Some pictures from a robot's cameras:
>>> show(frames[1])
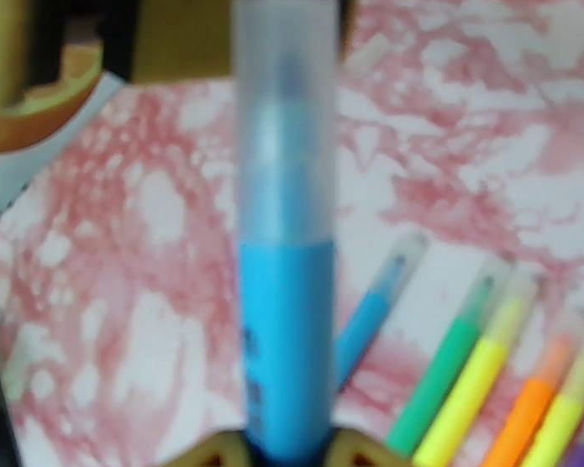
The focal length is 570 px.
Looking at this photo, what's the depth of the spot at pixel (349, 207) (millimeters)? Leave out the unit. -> 341
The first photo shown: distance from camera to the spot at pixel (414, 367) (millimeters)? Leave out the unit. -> 270
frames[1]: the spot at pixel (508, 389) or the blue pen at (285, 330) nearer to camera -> blue pen at (285, 330)
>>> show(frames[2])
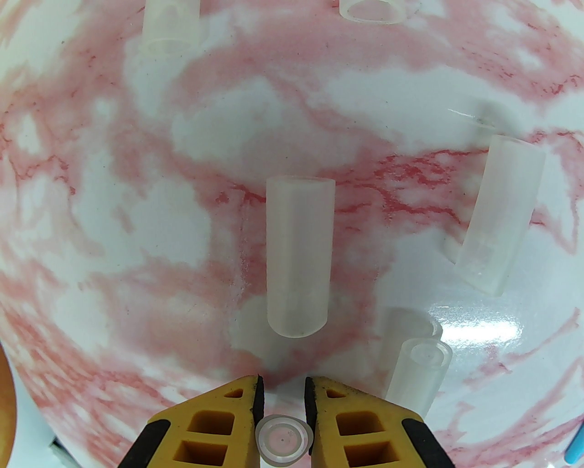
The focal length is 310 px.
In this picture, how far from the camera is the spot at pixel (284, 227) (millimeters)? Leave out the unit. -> 73
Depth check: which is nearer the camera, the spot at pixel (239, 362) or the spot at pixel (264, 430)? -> spot at pixel (264, 430)
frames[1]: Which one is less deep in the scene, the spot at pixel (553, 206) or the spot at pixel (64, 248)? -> spot at pixel (553, 206)
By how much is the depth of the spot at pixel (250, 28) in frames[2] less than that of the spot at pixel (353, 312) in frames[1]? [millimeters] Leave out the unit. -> 240
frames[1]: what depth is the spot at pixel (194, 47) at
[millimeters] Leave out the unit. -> 110
